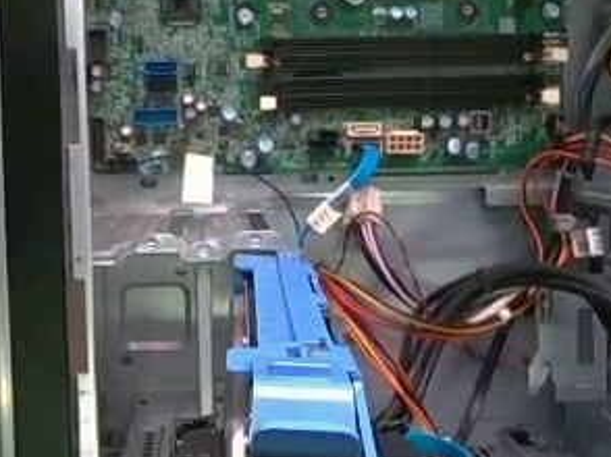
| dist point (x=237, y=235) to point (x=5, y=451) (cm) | 22.3 |
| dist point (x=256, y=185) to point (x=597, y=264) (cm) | 16.8 |
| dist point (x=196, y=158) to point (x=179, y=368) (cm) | 13.1 |
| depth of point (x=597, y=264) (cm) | 40.2 |
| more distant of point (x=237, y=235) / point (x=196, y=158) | point (x=196, y=158) |
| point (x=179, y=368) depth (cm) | 44.4 |
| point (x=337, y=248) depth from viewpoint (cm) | 43.6 |
